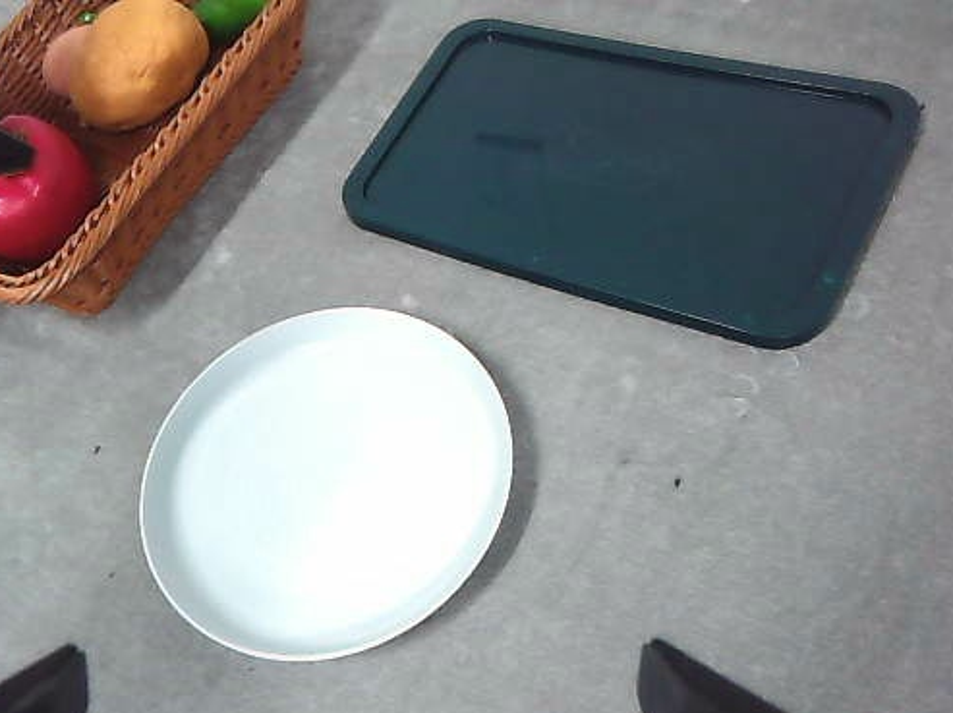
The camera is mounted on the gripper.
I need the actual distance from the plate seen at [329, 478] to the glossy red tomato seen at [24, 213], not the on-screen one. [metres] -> approx. 0.244 m
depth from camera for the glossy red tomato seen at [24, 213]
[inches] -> approx. 19.8 in
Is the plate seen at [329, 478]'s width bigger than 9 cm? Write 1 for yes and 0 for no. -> 1
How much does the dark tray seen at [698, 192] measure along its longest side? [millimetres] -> approx. 267 mm
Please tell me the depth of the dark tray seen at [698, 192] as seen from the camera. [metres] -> approx. 0.445 m
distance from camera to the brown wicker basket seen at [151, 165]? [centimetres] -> approx. 48.1 cm
